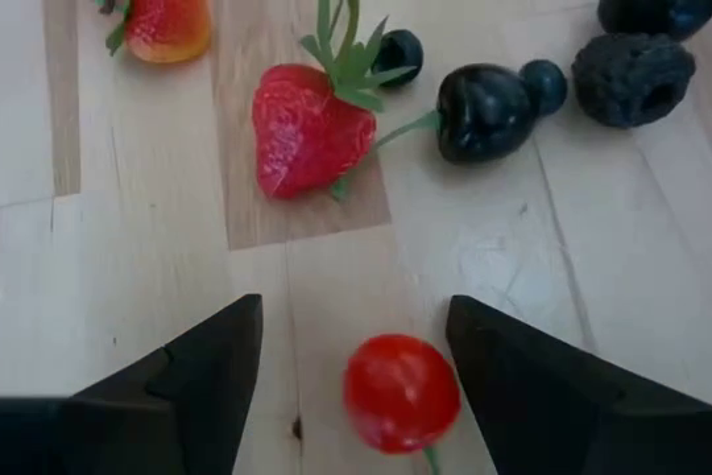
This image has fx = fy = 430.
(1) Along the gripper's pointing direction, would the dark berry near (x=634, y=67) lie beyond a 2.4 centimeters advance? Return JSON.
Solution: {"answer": false}
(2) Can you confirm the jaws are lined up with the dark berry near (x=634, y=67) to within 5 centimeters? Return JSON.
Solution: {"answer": false}
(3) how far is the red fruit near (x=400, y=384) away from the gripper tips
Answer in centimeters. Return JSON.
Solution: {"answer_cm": 2.2}
